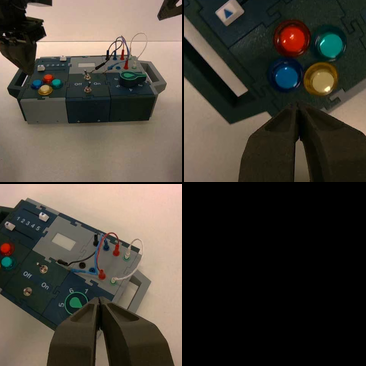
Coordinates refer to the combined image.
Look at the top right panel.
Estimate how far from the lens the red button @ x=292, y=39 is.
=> 6.4 inches
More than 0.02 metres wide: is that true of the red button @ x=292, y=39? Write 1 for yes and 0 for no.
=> 1
